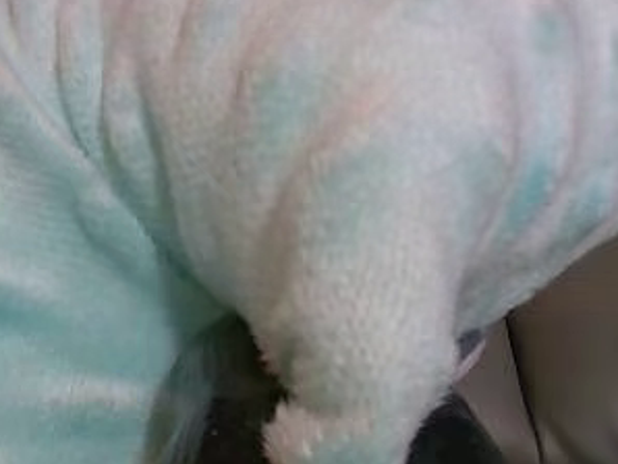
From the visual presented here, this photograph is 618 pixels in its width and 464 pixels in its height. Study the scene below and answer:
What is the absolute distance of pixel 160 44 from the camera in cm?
9.8

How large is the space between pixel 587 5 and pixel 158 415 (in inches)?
2.94

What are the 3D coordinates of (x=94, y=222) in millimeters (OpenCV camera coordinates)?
(-26, -1, 99)

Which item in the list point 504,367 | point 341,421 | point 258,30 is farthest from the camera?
point 504,367

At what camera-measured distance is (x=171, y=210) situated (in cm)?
9.4

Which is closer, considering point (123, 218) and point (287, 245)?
point (287, 245)

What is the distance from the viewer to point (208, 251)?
0.089 meters

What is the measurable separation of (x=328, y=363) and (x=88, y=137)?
5.0 centimetres

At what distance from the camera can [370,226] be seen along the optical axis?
0.069m

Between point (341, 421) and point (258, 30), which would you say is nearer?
point (341, 421)

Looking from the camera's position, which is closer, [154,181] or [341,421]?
[341,421]

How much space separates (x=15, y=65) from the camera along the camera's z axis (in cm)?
10.5

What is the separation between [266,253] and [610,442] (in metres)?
0.344

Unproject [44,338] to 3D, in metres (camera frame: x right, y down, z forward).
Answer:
(-0.031, 0.013, 0.097)

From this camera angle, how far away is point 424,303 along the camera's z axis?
0.067 m

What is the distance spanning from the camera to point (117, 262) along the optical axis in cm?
10.0

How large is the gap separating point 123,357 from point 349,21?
0.154ft

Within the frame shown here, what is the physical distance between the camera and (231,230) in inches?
3.32

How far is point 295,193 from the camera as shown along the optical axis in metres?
0.075

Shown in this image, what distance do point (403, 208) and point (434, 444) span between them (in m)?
0.019

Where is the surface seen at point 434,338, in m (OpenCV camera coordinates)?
(0.010, 0.008, 0.067)

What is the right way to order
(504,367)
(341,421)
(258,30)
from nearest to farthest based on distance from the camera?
(341,421), (258,30), (504,367)
